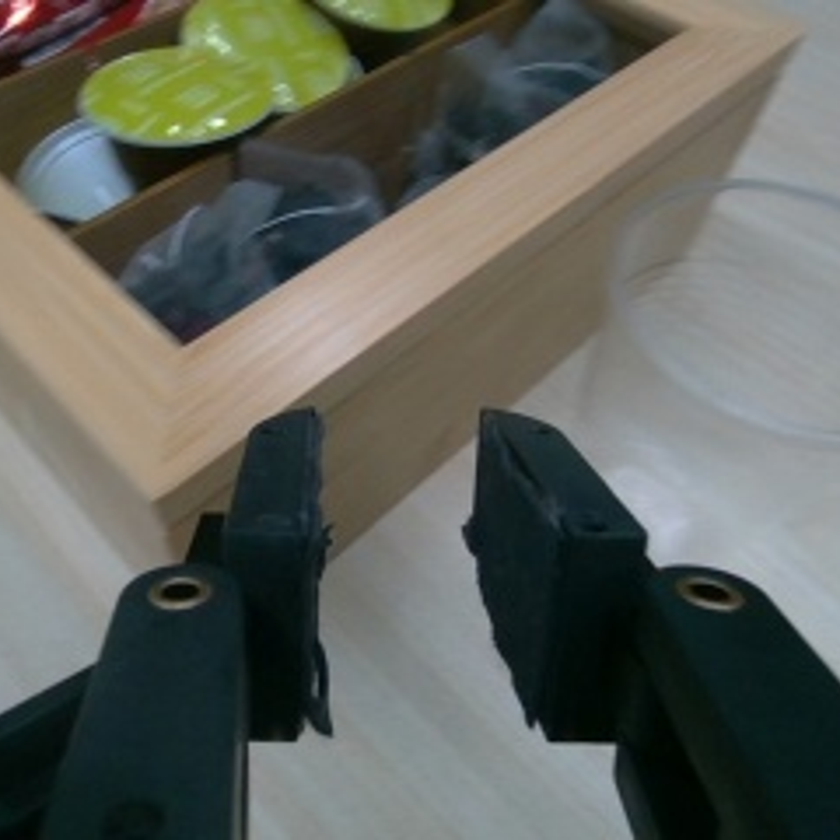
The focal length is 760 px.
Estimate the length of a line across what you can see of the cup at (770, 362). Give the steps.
Physical span ≈ 6.6 cm
Opposite edges: (667, 194), (839, 475)
Span in the image = √((839 - 667)² + (475 - 194)²) = 329 px
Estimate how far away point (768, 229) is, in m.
0.18
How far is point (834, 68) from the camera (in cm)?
37.0
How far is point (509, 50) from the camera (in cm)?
24.5
